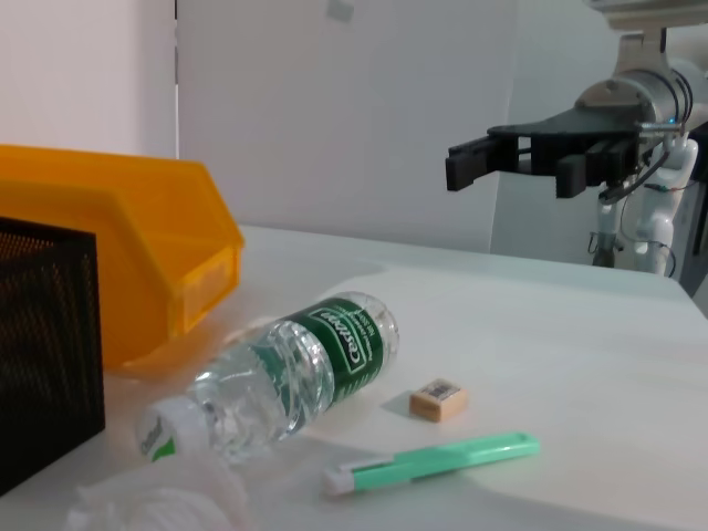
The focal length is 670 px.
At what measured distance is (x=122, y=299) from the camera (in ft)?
1.345

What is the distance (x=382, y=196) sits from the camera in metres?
0.836

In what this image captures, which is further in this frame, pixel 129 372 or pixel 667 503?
pixel 129 372

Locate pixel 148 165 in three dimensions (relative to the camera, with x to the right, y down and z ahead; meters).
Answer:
(-0.150, -0.079, 0.516)

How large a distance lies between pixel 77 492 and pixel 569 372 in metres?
0.329

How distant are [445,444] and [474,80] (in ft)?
1.712

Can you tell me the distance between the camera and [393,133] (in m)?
0.813

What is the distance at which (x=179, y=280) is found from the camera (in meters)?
0.419

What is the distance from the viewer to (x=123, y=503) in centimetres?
29.0

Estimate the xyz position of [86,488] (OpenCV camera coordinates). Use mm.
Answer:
(-116, 99, 306)

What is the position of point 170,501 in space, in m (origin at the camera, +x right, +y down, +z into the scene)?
(-0.074, 0.099, 0.289)

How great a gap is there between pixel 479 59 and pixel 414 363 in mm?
437

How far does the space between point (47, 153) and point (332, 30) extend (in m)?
0.396

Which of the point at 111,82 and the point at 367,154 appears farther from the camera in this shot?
the point at 367,154

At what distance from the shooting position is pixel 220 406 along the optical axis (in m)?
0.320

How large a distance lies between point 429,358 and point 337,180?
40.4cm

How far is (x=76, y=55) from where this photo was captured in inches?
25.72

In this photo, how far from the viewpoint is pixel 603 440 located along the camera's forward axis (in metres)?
0.390

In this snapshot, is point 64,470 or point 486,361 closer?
point 64,470

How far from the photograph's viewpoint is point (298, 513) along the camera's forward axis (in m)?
0.305

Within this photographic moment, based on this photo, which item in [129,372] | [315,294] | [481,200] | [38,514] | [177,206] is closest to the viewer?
[38,514]

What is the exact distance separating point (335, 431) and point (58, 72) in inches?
17.80

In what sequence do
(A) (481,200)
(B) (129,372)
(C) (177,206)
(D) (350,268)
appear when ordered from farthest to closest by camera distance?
1. (A) (481,200)
2. (D) (350,268)
3. (C) (177,206)
4. (B) (129,372)
